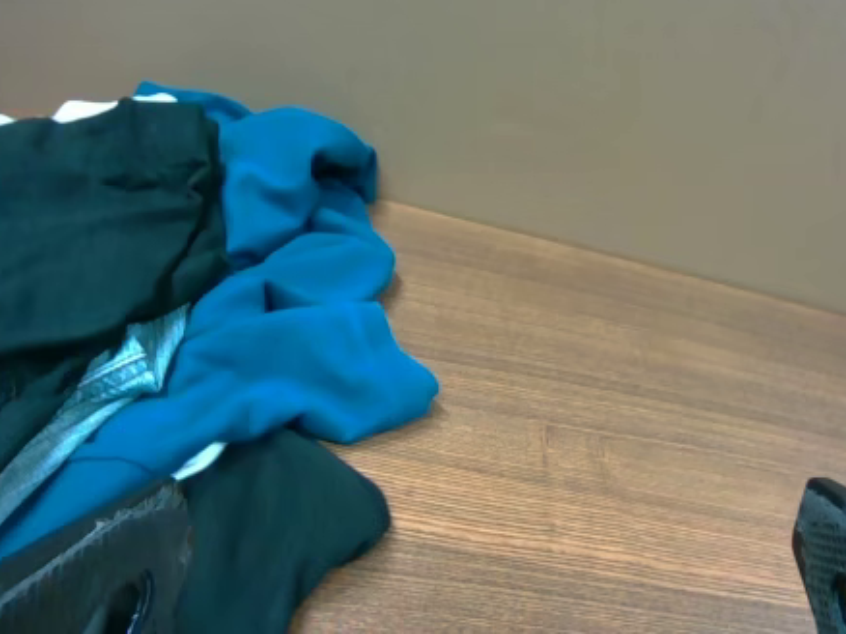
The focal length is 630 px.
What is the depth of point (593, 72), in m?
0.547
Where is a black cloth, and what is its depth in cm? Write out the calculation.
Location: (288, 511)
Edge pixels: (195, 476), (309, 592)
Size in pixels = √((309 − 195)² + (592 − 476)²) = 163 px
True size ≈ 6.8 cm
Distance = focal length × true size ÷ size in pixels = 630 × 6.8 ÷ 163 = 26.3 cm
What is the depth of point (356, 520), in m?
0.272
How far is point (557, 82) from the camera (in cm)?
55.1
